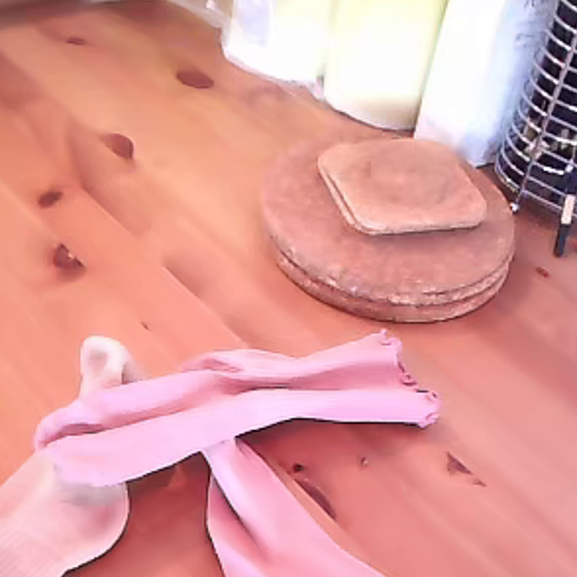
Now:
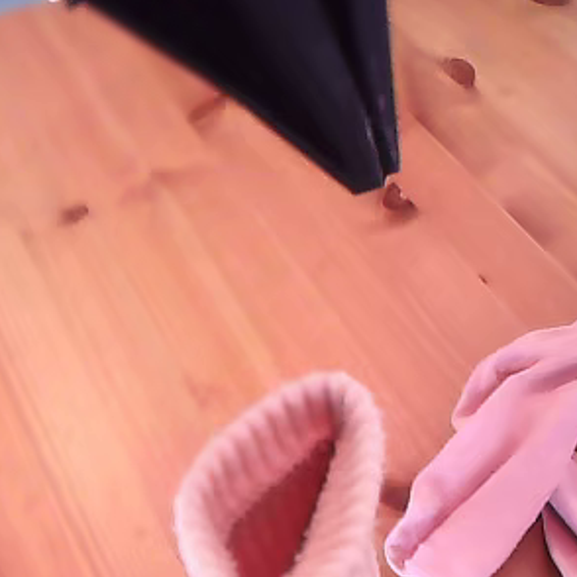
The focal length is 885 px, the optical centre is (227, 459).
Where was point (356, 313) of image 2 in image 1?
[29, 362]
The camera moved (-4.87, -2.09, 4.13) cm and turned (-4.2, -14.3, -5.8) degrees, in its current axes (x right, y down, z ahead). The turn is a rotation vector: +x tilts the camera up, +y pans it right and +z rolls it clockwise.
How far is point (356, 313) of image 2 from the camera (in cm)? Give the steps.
Match in image 1: (29, 362)
Lens distortion: small
Without the rotation = (29, 362) rotated by (4.2, 14.3, 5.8) degrees = (266, 290)
Shift in x = 266 - 356 = -90 px
Pixels from centre = 266 - 227 = 39 px
Depth = (focal length * move right - pixels from centre * move ahead) / shift = (885 * (-4.87) - 39 * 4.13) / (-90) = (-4309.95 - 161.07) / (-90) = -4471.02 / (-90) = 49.7 cm
